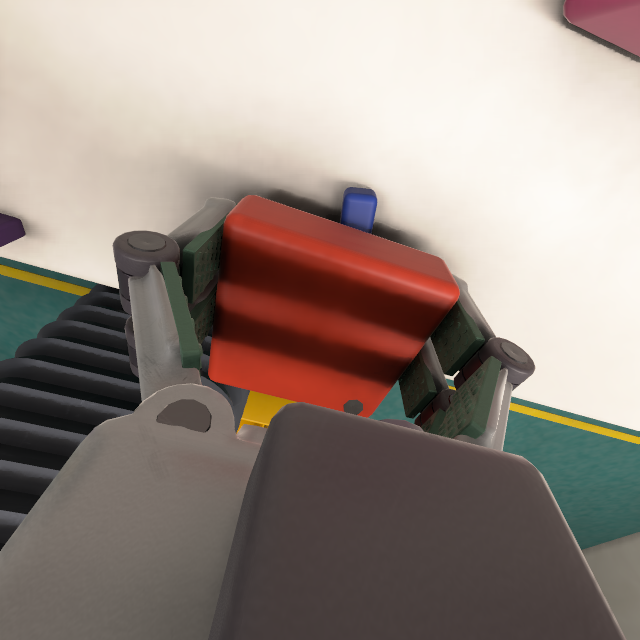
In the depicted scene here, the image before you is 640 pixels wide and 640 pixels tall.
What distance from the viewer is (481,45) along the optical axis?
0.098 m

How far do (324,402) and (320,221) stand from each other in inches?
3.51

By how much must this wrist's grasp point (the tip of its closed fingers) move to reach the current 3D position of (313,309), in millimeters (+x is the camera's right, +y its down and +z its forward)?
(-6, 7, -20)

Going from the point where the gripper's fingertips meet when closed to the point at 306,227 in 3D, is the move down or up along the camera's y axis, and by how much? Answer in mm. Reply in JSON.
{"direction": "up", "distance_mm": 22}

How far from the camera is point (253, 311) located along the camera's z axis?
4.65 inches

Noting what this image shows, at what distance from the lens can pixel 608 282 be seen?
0.147 meters

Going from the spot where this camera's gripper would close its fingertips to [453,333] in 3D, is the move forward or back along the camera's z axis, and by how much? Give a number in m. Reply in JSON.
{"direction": "back", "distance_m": 0.025}

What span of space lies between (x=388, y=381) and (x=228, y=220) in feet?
0.318

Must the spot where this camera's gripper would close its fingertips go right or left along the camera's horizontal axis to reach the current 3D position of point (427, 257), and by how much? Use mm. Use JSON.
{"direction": "right", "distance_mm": 41}

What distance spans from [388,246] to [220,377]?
0.100 metres

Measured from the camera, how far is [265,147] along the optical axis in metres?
0.121

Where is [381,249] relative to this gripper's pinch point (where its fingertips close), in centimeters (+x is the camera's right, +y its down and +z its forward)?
(2.0, -1.6, -2.3)

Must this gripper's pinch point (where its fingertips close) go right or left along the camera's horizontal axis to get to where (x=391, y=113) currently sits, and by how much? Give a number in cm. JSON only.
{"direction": "right", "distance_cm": 2.4}

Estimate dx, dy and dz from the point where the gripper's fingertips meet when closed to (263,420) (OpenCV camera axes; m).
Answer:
(-0.219, 0.395, 0.989)

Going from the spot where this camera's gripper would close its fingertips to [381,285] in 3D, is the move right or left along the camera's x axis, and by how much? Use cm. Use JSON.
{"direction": "right", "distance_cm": 1.9}

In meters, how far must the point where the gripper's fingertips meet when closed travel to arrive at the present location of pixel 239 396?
0.393

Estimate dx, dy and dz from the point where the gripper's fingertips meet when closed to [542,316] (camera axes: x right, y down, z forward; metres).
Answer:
(0.120, 0.009, 0.027)

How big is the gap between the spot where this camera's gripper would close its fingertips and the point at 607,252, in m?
0.133

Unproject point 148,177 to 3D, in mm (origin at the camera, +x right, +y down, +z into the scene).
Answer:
(-76, -63, 131)

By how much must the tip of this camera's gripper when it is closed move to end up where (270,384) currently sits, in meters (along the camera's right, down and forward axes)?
(-0.027, 0.043, 0.010)
